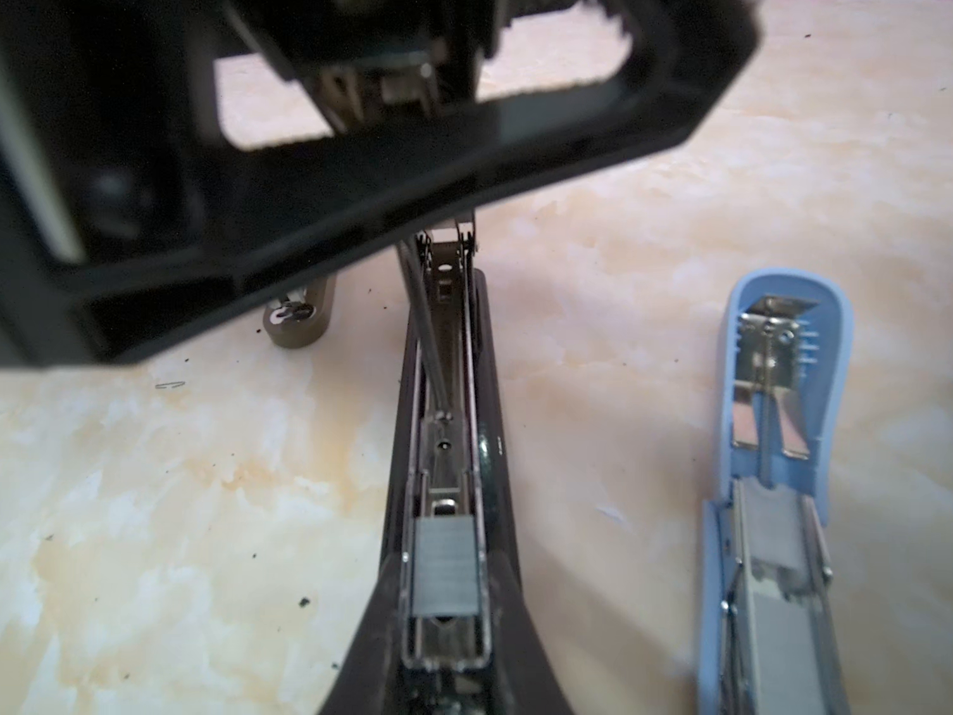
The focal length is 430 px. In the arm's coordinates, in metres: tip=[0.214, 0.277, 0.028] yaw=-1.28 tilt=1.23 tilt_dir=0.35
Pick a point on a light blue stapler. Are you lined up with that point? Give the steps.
Light blue stapler: at (767, 647)
Going straight down, the gripper lands at: (436, 578)
Offset right in the picture ≈ 0.067 m
Offset up in the picture ≈ -0.013 m
Picture right, in the arm's axes = (cos(yaw), sin(yaw)) = (cos(-1.28), sin(-1.28)) = (0.287, -0.958)
Picture up, in the arm's axes = (-sin(yaw), cos(yaw)) = (0.958, 0.287)
Move = offset right × picture right + offset up × picture up = 0.067 × (0.287, -0.958) + (-0.013) × (0.958, 0.287) = (0.007, -0.068) m
Target = tip + move = (0.214, 0.277) + (0.007, -0.068) = (0.221, 0.209) m
Length of the move = √(0.007² + (-0.068)²) = 0.068 m
Lined up (within 0.02 m)? 0.068 ≥ 0.02, so no
